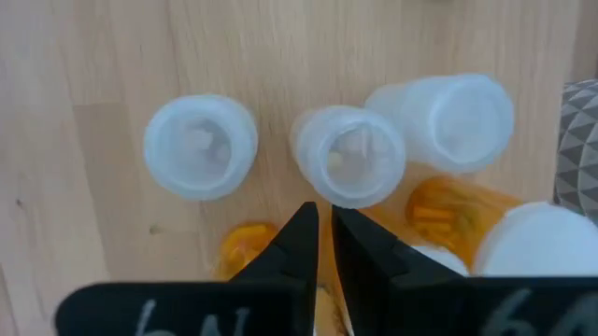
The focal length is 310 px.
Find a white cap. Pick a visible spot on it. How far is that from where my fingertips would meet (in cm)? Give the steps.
Where the fingertips would meet: at (327, 219), depth ≈ 10.9 cm
White cap: at (200, 144), depth ≈ 9.0 cm
Forward = object depth - fingertip depth = 9.0 - 10.9 = -1.9 cm
Right of the fingertips ≈ -3.9 cm
Down from the fingertips ≈ -2.5 cm
Distance = sqrt(forward^2 + right^2 + down^2) = sqrt((-1.9)^2 + (-3.9)^2 + (-2.5)^2) = 5.0 cm
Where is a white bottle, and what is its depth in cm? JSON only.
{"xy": [449, 111], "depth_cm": 9.6}
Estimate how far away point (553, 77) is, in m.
0.154
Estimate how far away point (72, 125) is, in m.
0.274
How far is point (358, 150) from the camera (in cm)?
10.0
